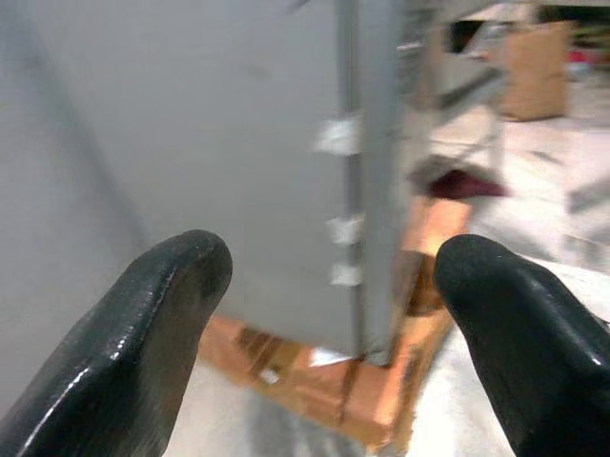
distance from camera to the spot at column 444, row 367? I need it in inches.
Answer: 33.3 inches
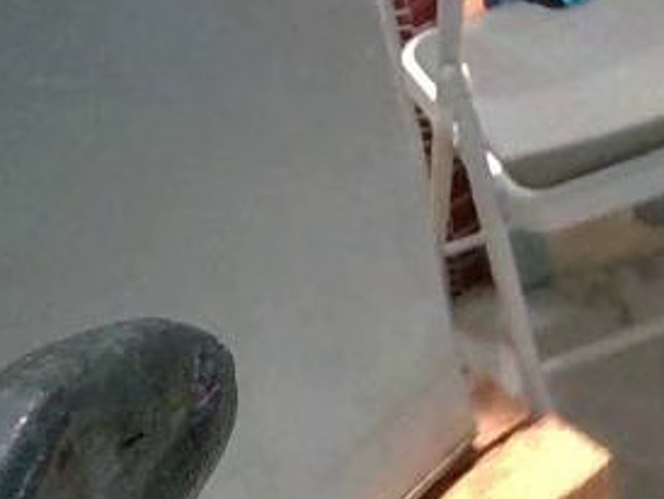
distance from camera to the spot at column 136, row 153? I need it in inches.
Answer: 21.6 inches
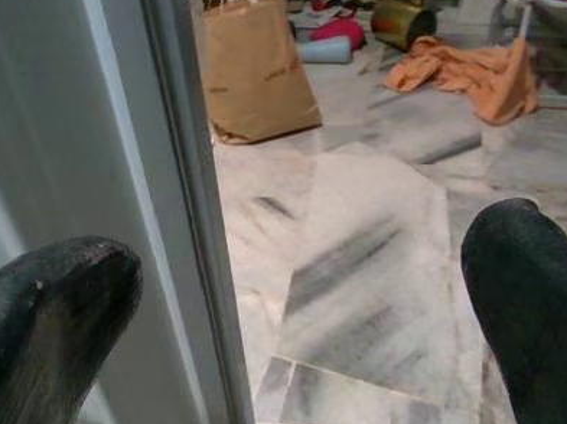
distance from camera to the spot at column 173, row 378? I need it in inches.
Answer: 18.3 inches
